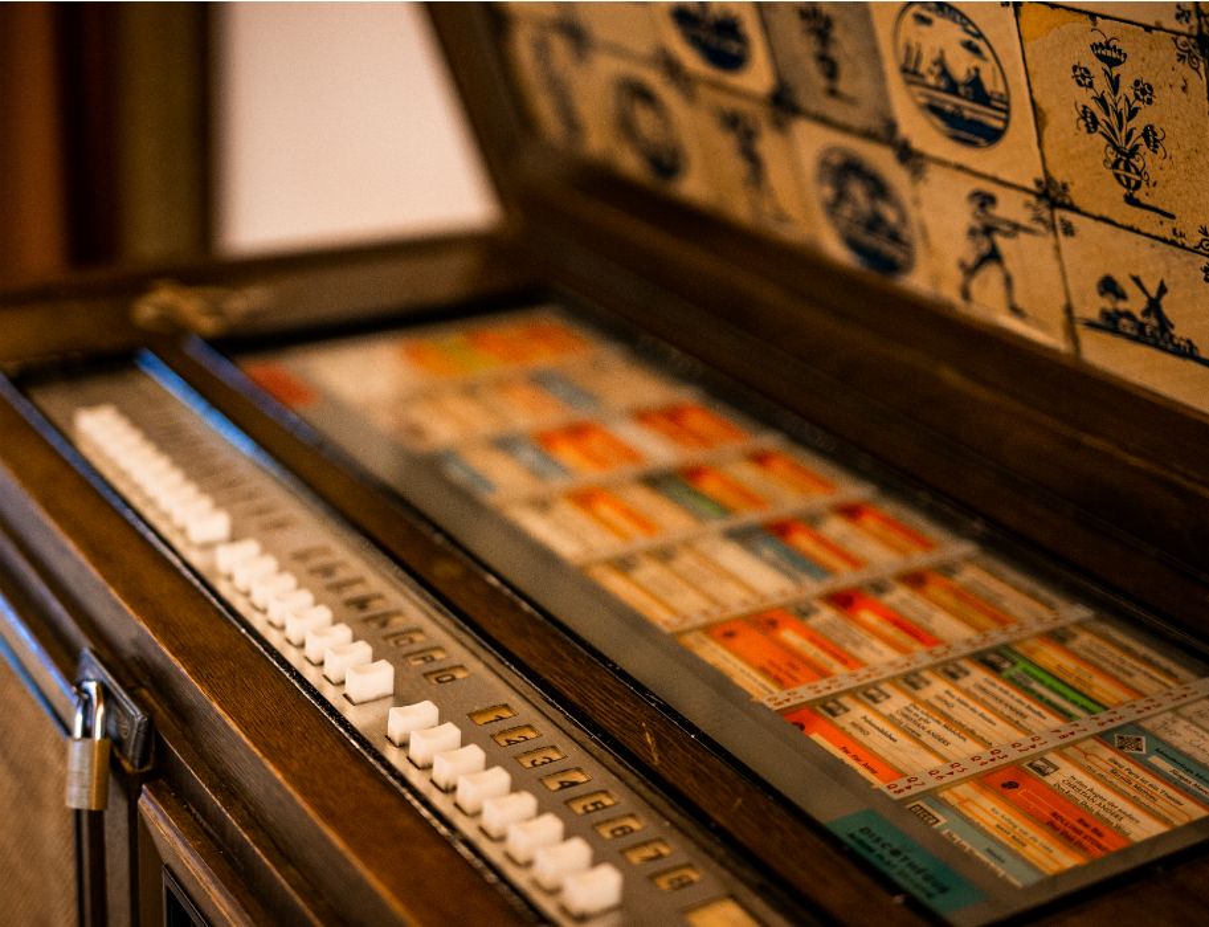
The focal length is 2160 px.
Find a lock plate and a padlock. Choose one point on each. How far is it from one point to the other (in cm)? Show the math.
Lock plate: pixel (119, 715), depth ~ 102.9 cm
Padlock: pixel (88, 750), depth ~ 103.2 cm
Gap in the image plane ~ 2.3 cm
Depth gap = 103.2 - 102.9 = 0.3 cm
Distance = sqrt(gap in the image plane**2 + depth gap**2) = sqrt(2.3**2 + 0.3**2) = 2.3 cm
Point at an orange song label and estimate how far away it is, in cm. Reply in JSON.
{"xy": [1054, 812], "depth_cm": 94.6}
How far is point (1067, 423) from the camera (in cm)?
109.5
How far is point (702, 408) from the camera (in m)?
1.321
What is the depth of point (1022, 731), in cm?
99.8
